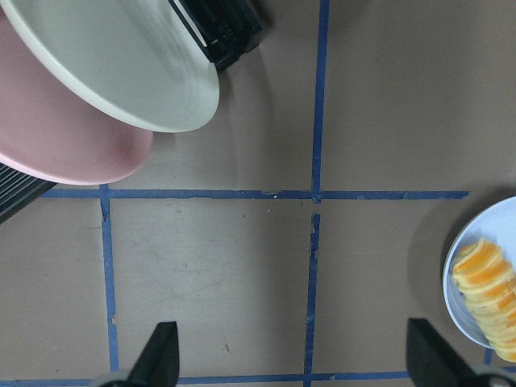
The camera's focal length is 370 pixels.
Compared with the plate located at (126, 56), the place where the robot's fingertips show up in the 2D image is lower.
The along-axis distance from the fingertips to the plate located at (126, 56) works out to 16.4 cm.
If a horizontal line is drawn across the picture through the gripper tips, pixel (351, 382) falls below it.
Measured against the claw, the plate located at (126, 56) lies left.
